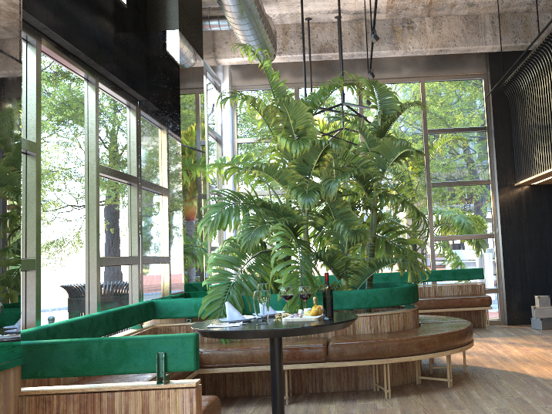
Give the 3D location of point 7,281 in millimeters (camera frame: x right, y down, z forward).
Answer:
(-1156, 317, 3133)

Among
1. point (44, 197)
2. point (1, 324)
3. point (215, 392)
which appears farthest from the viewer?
point (215, 392)

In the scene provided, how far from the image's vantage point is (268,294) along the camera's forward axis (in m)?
4.37

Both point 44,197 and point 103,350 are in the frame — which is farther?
point 44,197

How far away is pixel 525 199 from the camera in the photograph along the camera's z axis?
978 cm

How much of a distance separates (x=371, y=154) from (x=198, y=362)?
3.87 metres

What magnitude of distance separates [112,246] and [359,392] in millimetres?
2369

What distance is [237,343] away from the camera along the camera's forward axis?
18.9ft

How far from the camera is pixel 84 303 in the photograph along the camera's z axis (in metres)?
5.12

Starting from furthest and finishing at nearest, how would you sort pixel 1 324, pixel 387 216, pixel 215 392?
pixel 387 216
pixel 215 392
pixel 1 324

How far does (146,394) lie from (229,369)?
241cm

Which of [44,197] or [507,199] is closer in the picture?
[44,197]

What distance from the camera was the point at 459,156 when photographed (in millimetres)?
10158

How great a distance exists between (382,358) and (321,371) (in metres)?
0.69

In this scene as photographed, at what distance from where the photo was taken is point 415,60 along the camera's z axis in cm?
1023

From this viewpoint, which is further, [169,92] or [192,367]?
[169,92]

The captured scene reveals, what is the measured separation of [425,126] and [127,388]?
789cm

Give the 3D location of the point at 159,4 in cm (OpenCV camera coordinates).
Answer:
(-106, -187, 638)

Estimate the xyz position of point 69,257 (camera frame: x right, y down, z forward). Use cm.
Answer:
(-140, 34, 488)

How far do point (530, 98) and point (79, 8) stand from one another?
20.2ft

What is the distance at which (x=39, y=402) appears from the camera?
10.4 feet

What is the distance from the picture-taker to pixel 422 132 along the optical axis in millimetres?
10246

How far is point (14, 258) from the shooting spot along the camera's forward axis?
320 cm
